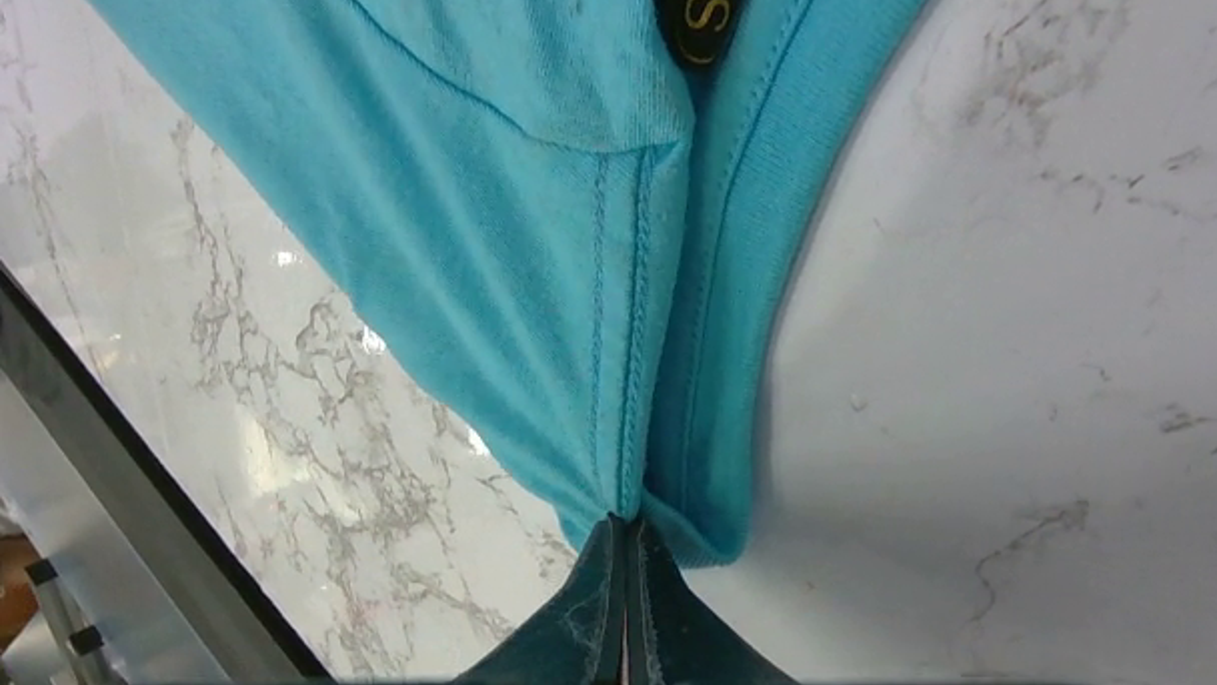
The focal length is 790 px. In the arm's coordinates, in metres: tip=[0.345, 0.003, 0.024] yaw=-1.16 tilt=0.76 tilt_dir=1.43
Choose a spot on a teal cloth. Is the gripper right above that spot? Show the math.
Teal cloth: pixel (563, 237)
Spot straight below the gripper: (680, 508)
Offset right in the picture ≈ -0.021 m
Offset up in the picture ≈ 0.054 m
Picture right, in the arm's axes = (cos(yaw), sin(yaw)) = (cos(-1.16), sin(-1.16)) = (0.399, -0.917)
Picture up, in the arm's axes = (-sin(yaw), cos(yaw)) = (0.917, 0.399)
Move = offset right × picture right + offset up × picture up = -0.021 × (0.399, -0.917) + 0.054 × (0.917, 0.399) = (0.041, 0.041) m
Target = tip + move = (0.345, 0.003) + (0.041, 0.041) = (0.386, 0.044) m
Distance to move = √(0.041² + 0.041²) = 0.058 m
Lined up (within 0.02 m)? 0.058 ≥ 0.02, so no
